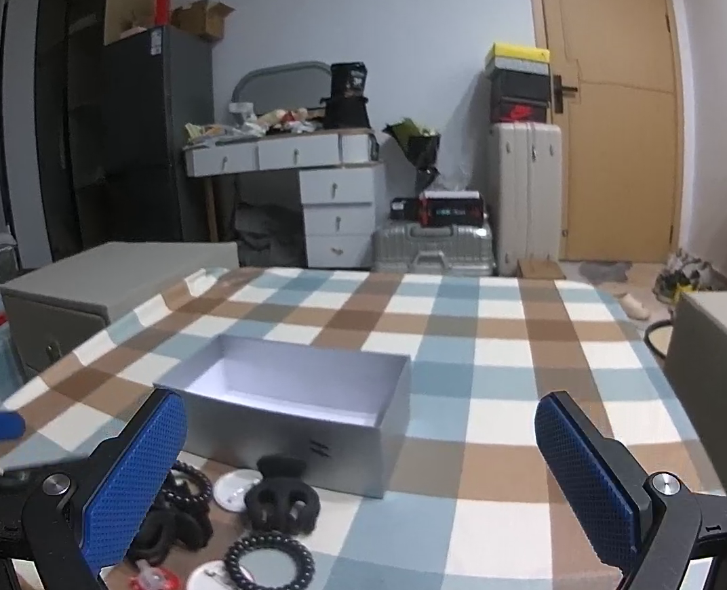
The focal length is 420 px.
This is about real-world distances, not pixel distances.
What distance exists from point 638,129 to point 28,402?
2.595m

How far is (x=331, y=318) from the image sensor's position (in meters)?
0.555

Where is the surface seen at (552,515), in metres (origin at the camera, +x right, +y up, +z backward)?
(0.122, -0.146, -0.226)

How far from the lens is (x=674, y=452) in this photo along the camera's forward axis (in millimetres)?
249

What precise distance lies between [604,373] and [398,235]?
1252 millimetres

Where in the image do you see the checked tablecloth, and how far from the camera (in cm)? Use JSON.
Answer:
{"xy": [487, 343], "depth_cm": 46.4}

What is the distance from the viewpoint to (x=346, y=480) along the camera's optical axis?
26.1cm

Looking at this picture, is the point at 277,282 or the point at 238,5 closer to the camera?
the point at 277,282

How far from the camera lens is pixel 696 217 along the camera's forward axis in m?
1.800

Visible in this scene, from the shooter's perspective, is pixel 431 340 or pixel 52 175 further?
pixel 52 175

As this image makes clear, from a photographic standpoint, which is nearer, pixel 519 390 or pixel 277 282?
pixel 519 390

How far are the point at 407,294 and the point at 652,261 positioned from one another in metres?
2.164

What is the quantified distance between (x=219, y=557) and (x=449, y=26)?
232.1 cm

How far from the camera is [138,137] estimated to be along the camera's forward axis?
6.118ft

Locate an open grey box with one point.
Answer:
(298, 412)

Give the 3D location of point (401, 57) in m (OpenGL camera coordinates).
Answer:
(0.200, 1.250, -1.944)

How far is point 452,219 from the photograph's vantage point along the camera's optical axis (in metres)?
1.536

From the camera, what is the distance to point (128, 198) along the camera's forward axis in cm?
201.3

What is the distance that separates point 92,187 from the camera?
209.8cm
